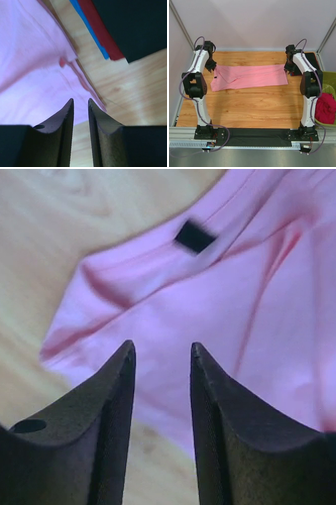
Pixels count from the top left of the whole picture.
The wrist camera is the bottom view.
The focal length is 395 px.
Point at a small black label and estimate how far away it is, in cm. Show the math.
Location: (193, 237)
Endpoints: (180, 228), (208, 247)
Size in the image = sqrt((208 - 180)^2 + (247 - 228)^2) = 34 px
True size ≈ 2.0 cm
Distance from the camera = focal length * true size / size in the image = 395 * 2.0 / 34 = 23.2 cm
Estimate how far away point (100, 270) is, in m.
0.247
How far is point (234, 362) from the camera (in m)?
0.275
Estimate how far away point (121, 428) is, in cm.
10.1
